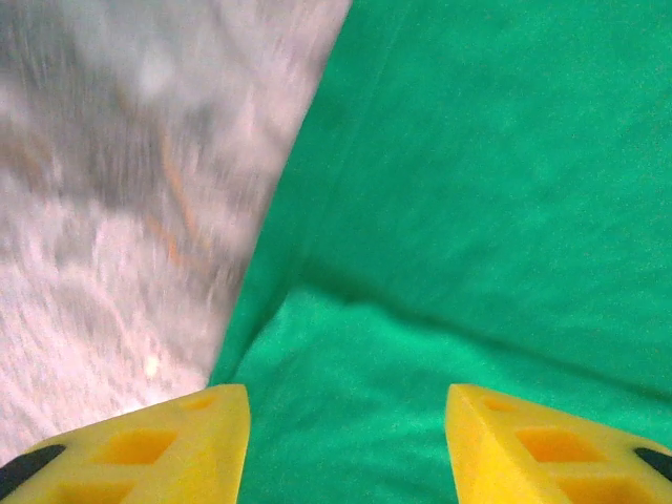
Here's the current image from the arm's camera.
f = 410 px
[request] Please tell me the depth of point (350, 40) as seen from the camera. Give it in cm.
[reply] Its depth is about 14.5 cm.
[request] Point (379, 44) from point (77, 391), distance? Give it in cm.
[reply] Approximately 16.5 cm.
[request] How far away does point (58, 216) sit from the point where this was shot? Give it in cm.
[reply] It's about 13.8 cm away.
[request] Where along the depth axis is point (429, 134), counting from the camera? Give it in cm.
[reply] I'd say 15.2 cm.
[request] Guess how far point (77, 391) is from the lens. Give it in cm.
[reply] I'd say 14.6 cm.
